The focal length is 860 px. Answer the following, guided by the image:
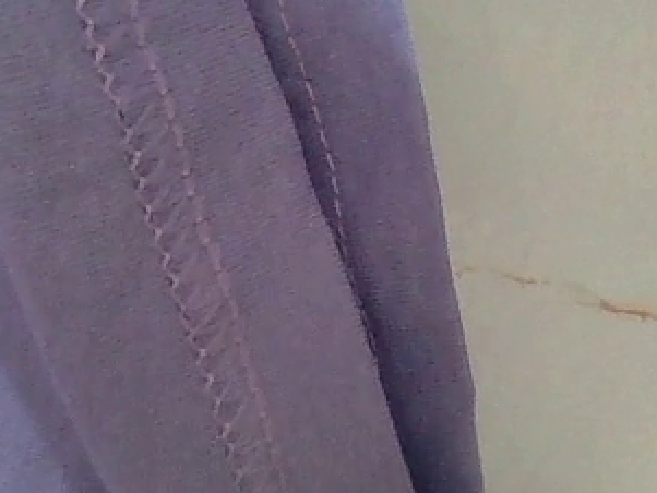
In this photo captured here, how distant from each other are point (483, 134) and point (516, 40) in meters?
0.019

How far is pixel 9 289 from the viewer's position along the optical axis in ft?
0.467

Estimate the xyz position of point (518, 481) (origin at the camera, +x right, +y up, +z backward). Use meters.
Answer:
(0.030, -0.037, -0.136)

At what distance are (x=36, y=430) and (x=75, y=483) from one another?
0.035 ft

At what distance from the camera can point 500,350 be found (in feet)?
0.464

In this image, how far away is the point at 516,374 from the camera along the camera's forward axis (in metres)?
0.140

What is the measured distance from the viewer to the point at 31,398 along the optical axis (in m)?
0.138

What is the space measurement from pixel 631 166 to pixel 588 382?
3.8 centimetres

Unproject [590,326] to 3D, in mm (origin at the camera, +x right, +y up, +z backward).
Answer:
(43, -13, -143)

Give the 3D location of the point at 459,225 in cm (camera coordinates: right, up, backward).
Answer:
(2.2, 0.3, -14.7)

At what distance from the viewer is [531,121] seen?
5.97 inches

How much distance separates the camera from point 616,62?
0.155 metres

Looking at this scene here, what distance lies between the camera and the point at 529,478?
0.447ft

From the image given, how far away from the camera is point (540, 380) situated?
14.0 centimetres

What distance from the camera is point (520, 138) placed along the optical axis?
15.1 cm
